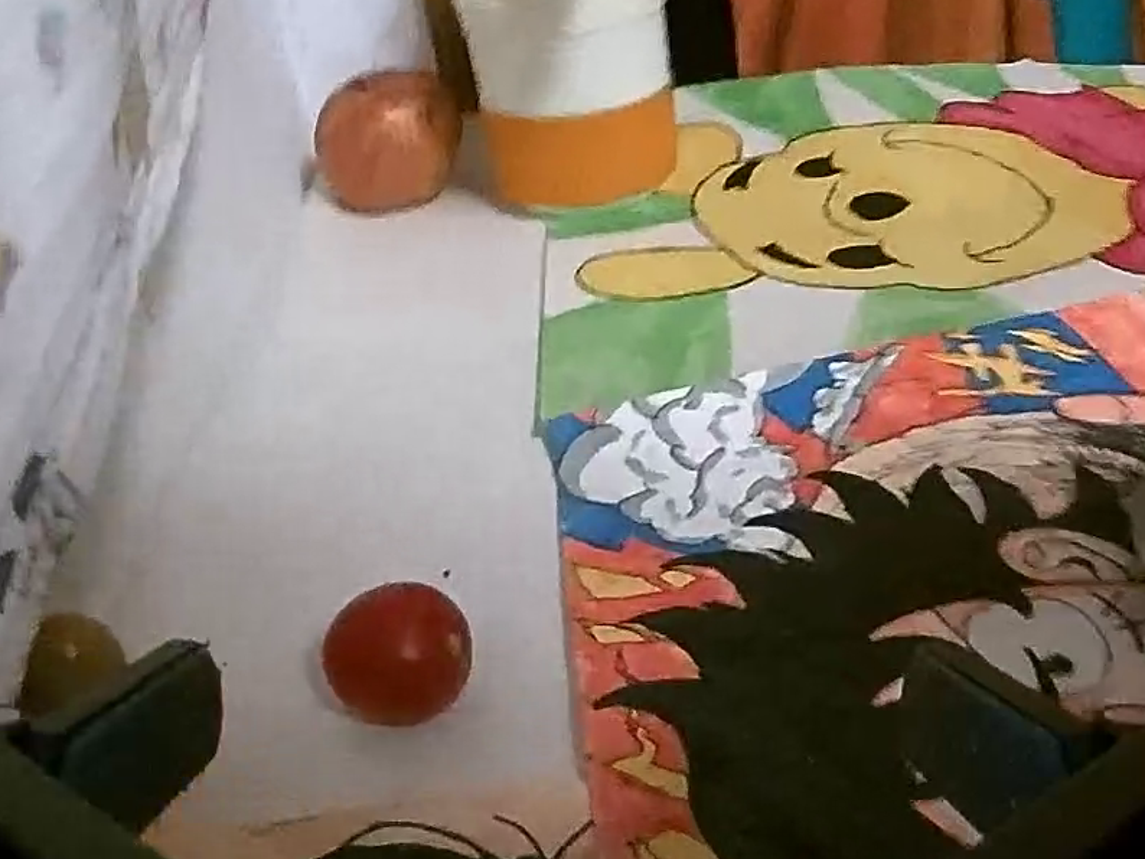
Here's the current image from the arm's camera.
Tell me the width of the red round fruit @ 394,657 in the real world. Approx. 3.1 cm.
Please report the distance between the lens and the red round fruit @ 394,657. Approx. 21.2 cm.
